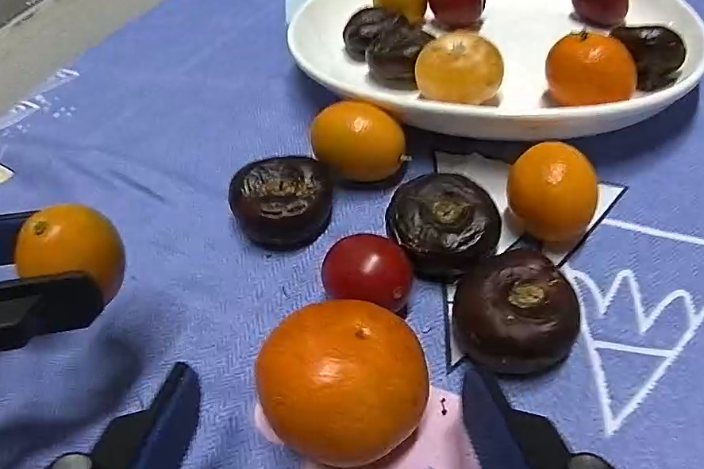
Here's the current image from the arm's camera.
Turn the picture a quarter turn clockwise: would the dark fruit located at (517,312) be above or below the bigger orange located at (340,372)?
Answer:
below
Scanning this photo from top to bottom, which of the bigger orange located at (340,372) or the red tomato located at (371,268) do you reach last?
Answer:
the bigger orange
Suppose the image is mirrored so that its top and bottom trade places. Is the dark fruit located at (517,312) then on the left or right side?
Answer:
right
